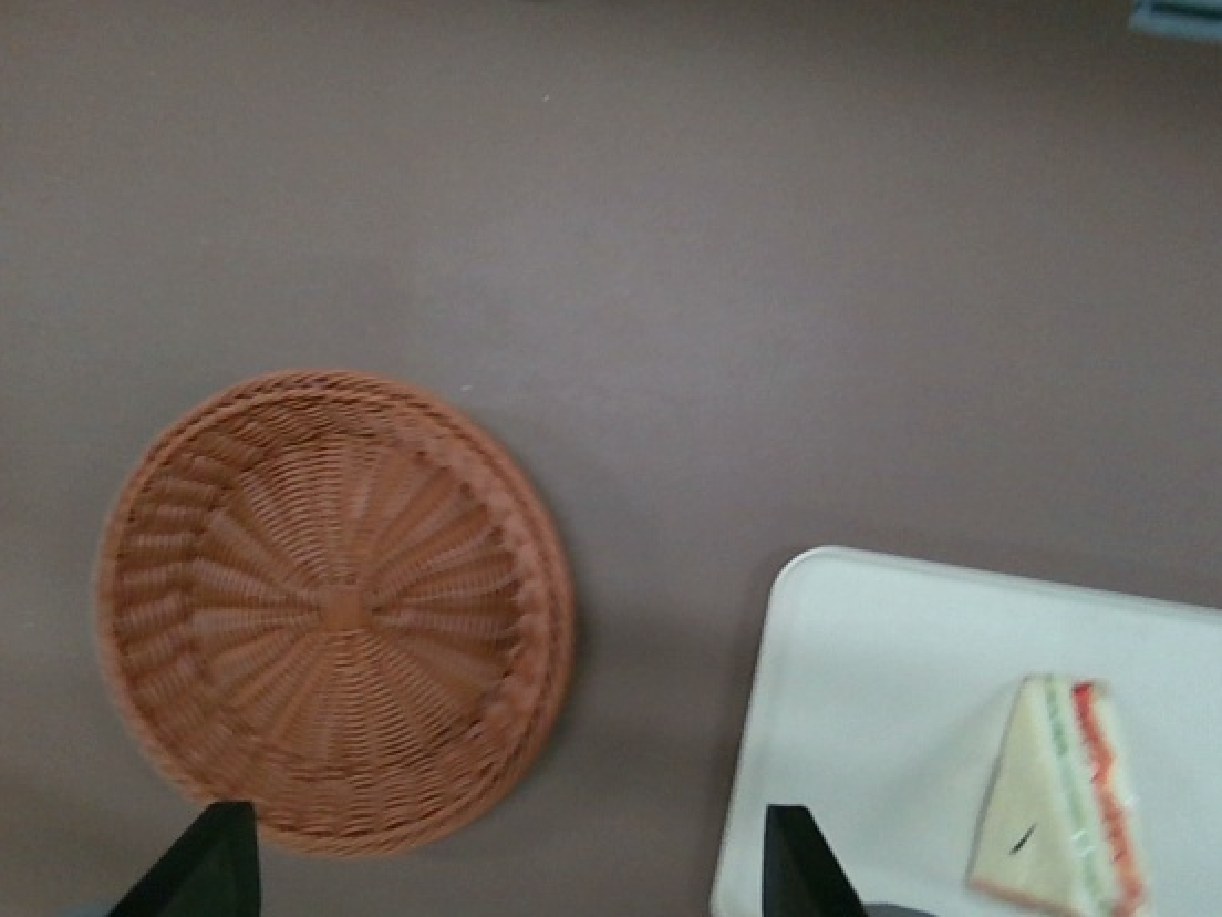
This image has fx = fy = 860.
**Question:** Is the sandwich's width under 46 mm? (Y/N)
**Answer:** N

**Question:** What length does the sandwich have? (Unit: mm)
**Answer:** 144

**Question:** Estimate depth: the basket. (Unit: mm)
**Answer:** 550

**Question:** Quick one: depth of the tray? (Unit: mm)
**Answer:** 541

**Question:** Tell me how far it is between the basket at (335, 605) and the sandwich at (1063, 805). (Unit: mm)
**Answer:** 475

